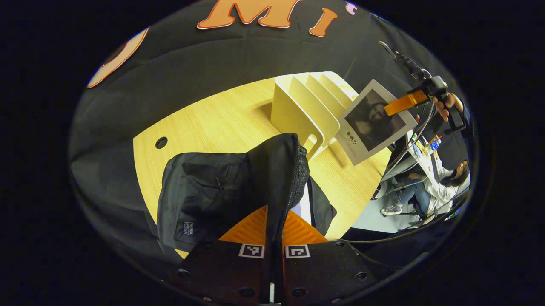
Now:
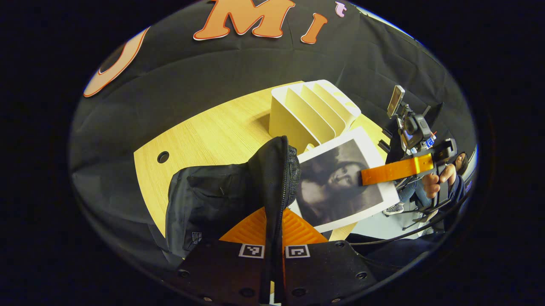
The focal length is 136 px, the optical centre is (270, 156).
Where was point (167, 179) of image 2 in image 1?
[163, 165]
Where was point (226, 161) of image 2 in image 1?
[224, 149]
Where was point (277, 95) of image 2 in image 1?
[281, 83]
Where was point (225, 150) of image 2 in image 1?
[224, 137]
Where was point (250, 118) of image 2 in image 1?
[252, 105]
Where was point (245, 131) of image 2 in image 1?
[246, 119]
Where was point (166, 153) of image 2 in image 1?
[164, 138]
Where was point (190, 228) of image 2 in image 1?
[181, 218]
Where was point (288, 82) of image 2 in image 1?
[293, 72]
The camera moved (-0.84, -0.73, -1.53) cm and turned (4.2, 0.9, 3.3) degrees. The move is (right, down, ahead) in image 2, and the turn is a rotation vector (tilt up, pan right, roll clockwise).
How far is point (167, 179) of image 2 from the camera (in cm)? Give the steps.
In image 1: (163, 165)
Lens distortion: too large to triangulate
Depth ≈ 36.3 cm
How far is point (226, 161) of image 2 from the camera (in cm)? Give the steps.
In image 1: (224, 149)
Lens distortion: small
Corrected for the turn = (224, 149) rotated by (-4.2, -0.9, -3.3) degrees = (222, 162)
Disparity in x = 222 - 226 = -4 px, too small to triangulate
Depth ≈ 42.9 cm
